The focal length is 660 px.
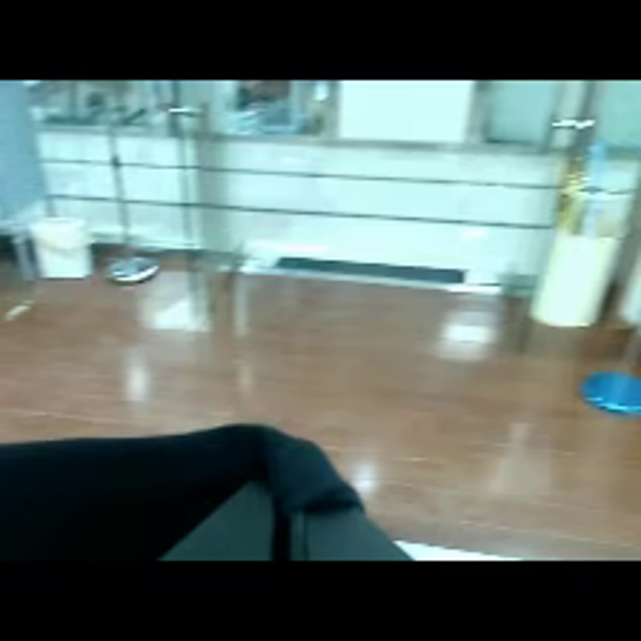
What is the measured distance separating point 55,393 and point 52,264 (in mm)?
501

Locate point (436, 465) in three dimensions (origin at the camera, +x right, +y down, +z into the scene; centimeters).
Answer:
(24.6, 16.9, 101.9)

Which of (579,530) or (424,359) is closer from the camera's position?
(579,530)

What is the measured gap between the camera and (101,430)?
3.587 ft

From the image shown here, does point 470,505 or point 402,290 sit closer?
point 470,505

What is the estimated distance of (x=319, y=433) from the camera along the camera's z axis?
1.08 m

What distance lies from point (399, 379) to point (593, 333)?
433mm

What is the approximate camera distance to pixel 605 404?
1.13 meters

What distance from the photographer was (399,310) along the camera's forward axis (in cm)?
140.5

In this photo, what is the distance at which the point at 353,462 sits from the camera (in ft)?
3.36

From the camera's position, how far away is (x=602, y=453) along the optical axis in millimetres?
1035

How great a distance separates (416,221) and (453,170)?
0.14 metres

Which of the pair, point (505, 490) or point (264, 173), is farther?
point (264, 173)

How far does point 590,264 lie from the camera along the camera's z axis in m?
1.27

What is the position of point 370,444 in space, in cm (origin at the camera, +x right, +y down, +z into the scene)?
(14.9, 14.3, 105.7)

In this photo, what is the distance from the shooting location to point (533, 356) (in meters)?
1.26

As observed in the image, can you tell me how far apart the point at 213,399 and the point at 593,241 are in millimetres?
771

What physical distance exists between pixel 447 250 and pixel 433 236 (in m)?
0.05

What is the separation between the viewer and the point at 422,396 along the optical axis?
1.16 metres

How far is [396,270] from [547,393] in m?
0.50

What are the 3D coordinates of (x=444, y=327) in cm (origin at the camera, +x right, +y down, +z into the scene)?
(34.3, -5.9, 134.9)
